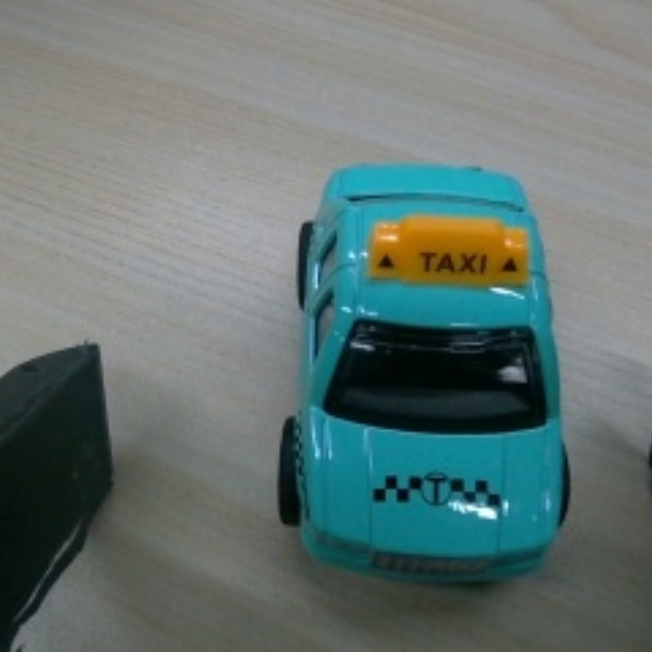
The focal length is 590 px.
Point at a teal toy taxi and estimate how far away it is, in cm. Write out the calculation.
Position in the image: (425, 468)
Opposite edges: (302, 373), (558, 373)
Apparent span = 558 - 302 = 256 px
Real span: about 3.4 cm
Distance from the camera = focal length * real span / apparent span = 590 * 3.4 / 256 = 7.8 cm
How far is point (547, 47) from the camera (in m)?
0.148
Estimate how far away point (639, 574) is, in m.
0.091
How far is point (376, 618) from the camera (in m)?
0.088
